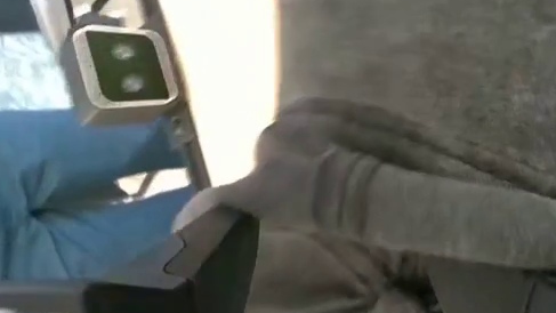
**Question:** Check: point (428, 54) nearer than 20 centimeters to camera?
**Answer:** yes

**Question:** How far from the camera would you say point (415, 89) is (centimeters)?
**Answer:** That's 10.4 centimeters.

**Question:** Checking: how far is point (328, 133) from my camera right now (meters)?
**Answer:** Approximately 0.105 meters.

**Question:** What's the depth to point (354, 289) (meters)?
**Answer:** Its depth is about 0.113 meters.

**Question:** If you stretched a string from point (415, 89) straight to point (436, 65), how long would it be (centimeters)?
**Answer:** 0.9 centimeters

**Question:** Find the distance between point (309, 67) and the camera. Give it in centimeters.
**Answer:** Looks like 12.4 centimeters.

